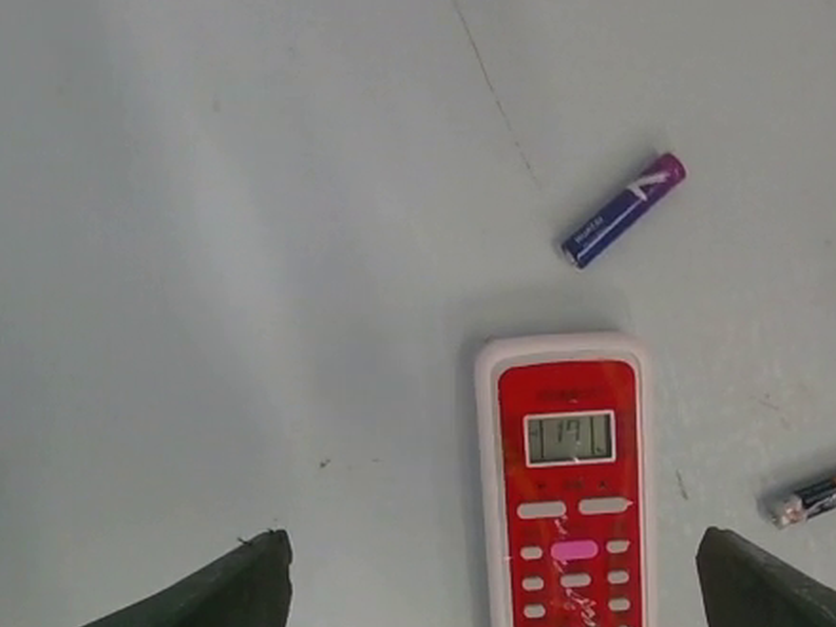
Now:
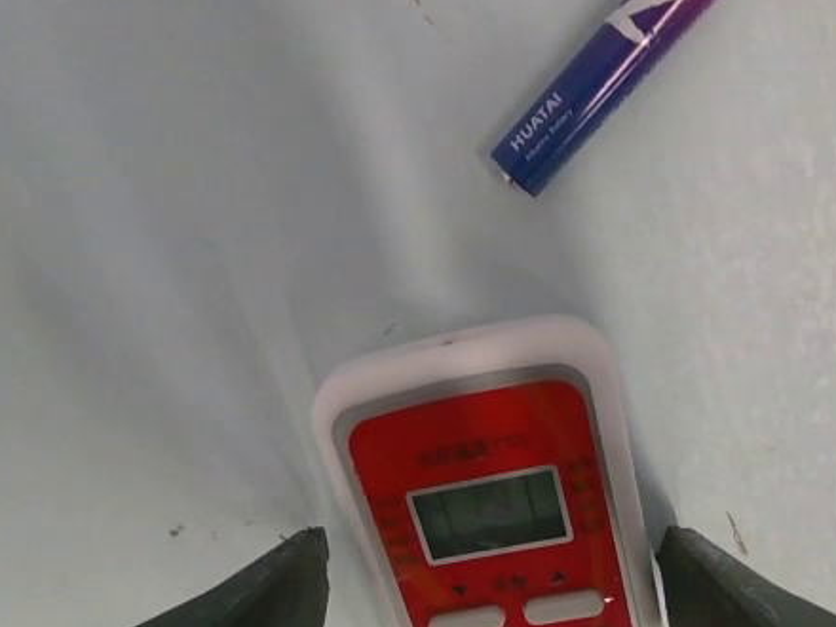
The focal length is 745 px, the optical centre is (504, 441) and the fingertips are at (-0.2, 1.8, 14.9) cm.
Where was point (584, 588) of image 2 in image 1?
[616, 494]
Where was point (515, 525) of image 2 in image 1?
[582, 447]
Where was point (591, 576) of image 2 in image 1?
[622, 486]
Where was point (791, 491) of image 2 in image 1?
[713, 457]
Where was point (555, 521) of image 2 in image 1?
[605, 447]
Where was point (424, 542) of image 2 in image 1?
[527, 450]
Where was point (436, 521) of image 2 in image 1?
[535, 439]
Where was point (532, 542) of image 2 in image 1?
[591, 459]
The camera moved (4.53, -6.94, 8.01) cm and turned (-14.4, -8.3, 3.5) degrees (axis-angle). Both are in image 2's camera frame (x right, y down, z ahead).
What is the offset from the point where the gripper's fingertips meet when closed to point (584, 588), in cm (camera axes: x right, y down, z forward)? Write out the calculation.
In image 1: (616, 494)
Lens distortion: small
Without the rotation = (616, 494) rotated by (14.4, 8.3, -3.5) degrees = (730, 293)
Disparity in y = 293 − 588 = -295 px
Pixels from centre = 293 − 441 = -148 px
Depth = (focal length × move down − pixels from centre × move ahead) / disparity = (745 × (-6.94) − (-148) × 8.01) / (-295) = (-5170.3 − (-1185.48)) / (-295) = -3984.82 / (-295) = 13.5 cm
Right of the camera = (x − centre x) × depth / focal length = (584 − 504) × 13.5 / 745 = 1.4 cm
Down from the camera = (y − centre y) × depth / focal length = (588 − 441) × 13.5 / 745 = 2.7 cm
From the fingertips = (right, down, depth) − fingertips = (1.4, 2.7, 13.5) − (-0.2, 1.8, 14.9) = (1.6, 0.9, -1.4) cm
Between the fingers? yes
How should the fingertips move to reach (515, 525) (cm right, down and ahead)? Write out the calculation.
In image 1: (582, 447)
Lens distortion: small
Without the rotation = (582, 447) rotated by (14.4, 8.3, -3.5) degrees = (693, 245)
Disparity in y = 245 − 525 = -280 px
Pixels from centre = 245 − 441 = -196 px
Depth = (focal length × move down − pixels from centre × move ahead) / disparity = (745 × (-6.94) − (-196) × 8.01) / (-280) = (-5170.3 − (-1569.96)) / (-280) = -3600.34 / (-280) = 12.9 cm
Right of the camera = (x − centre x) × depth / focal length = (515 − 504) × 12.9 / 745 = 0.2 cm
Down from the camera = (y − centre y) × depth / focal length = (525 − 441) × 12.9 / 745 = 1.5 cm
From the fingertips = (right, down, depth) − fingertips = (0.2, 1.5, 12.9) − (-0.2, 1.8, 14.9) = (0.4, -0.3, -2.0) cm
Between the fingers? maybe
